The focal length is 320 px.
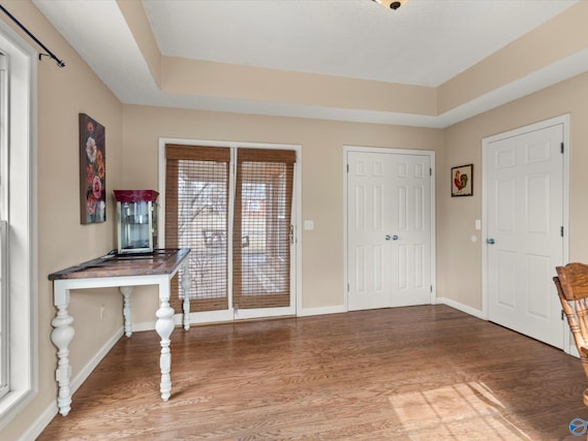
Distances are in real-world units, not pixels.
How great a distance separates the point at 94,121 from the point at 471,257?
408 centimetres

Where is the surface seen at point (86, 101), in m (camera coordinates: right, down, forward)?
(-1.57, -0.90, 2.46)

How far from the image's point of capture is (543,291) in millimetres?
2943

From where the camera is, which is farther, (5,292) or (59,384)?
(59,384)

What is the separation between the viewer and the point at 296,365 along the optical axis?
8.50ft

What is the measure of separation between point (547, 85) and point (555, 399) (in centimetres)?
256

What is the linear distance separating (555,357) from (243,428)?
261 cm

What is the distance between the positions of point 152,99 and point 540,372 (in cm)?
414

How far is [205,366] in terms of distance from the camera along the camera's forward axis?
2.60 metres

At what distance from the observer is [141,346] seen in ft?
9.82

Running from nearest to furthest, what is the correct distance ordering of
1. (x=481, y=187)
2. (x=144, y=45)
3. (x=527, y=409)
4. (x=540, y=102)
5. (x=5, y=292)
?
(x=5, y=292), (x=527, y=409), (x=144, y=45), (x=540, y=102), (x=481, y=187)

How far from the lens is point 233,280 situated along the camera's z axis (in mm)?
3612

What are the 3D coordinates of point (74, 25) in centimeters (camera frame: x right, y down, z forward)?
(-132, -118, 196)

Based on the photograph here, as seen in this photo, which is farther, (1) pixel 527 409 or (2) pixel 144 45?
(2) pixel 144 45

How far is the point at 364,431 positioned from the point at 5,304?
2.01m

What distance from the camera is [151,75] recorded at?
8.74 feet

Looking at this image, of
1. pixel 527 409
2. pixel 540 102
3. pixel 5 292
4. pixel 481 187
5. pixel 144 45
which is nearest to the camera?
pixel 5 292

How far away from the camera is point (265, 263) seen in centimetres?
368

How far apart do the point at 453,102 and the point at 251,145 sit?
7.42ft

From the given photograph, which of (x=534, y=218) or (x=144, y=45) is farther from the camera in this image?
(x=534, y=218)

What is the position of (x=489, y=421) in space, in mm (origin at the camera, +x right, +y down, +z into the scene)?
(1156, 1191, 1860)

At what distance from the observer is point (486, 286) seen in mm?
3580

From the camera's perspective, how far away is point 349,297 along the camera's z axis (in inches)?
156
